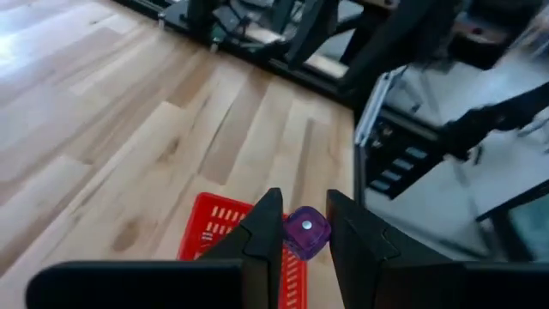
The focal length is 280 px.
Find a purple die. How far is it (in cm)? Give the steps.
Location: (306, 233)
Edge pixels: (288, 249), (322, 215)
Apparent span = sqrt((322 - 288)^2 + (249 - 215)^2) = 48 px
Physical span ≈ 1.6 cm
Distance = focal length * physical span / apparent span = 280 * 1.6 / 48 = 9.3 cm
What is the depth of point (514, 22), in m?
0.16
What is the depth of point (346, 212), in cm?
8.3
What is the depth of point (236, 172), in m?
0.37
